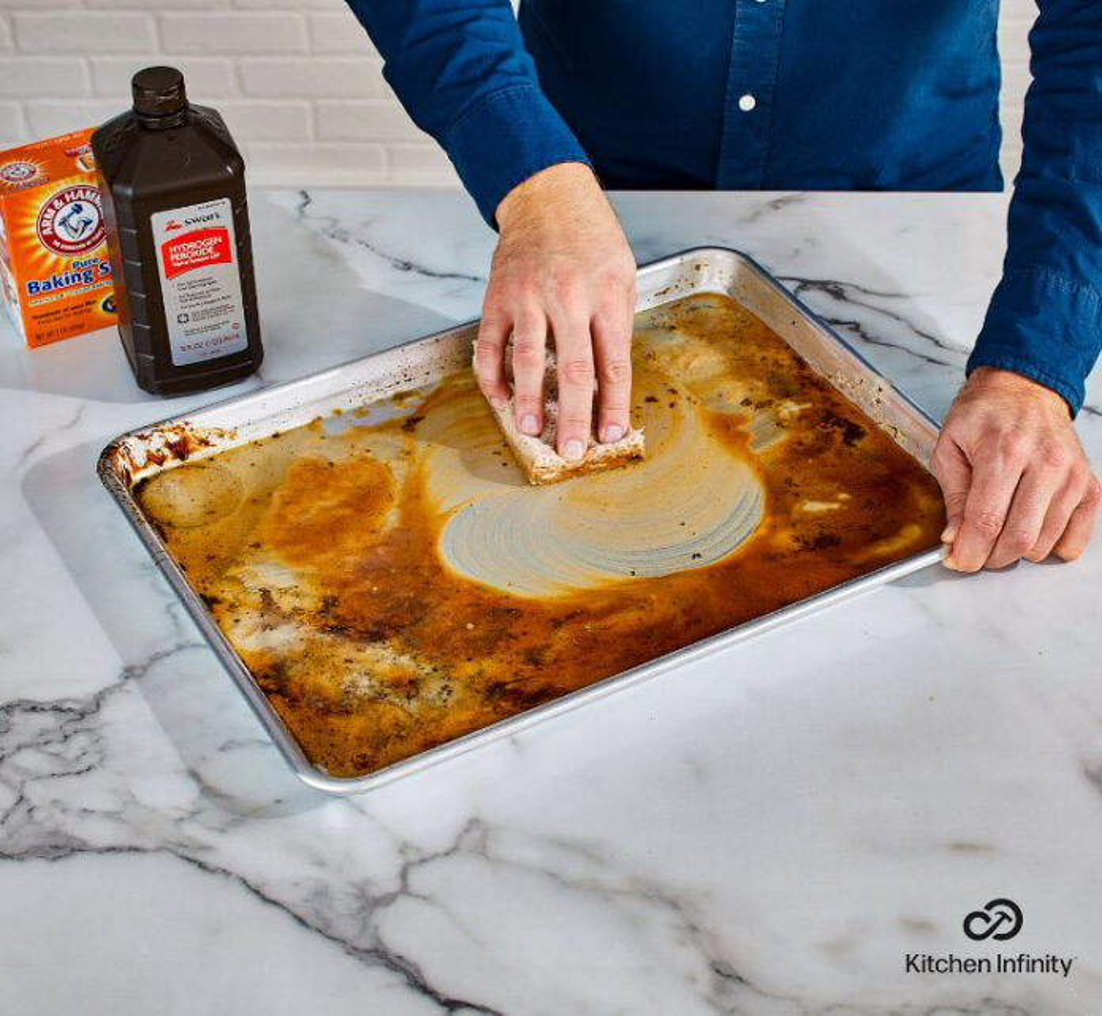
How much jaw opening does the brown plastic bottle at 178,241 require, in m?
about 0.08 m
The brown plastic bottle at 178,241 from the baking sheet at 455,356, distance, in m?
about 0.20 m
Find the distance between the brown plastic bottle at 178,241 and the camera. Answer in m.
about 1.31 m
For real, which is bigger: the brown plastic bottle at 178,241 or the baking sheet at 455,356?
the baking sheet
